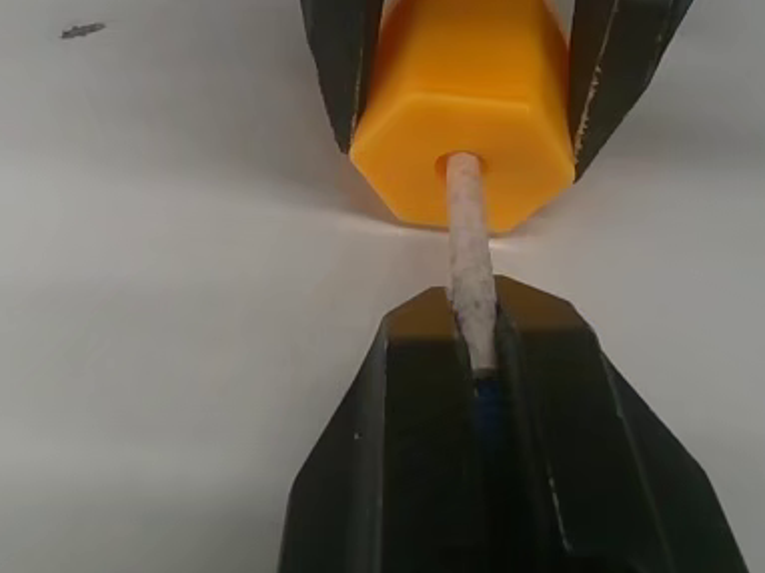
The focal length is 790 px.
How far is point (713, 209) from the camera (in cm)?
12.8
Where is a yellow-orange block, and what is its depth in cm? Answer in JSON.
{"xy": [471, 55], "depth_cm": 10.9}
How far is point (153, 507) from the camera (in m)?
0.100
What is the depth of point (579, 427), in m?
0.066
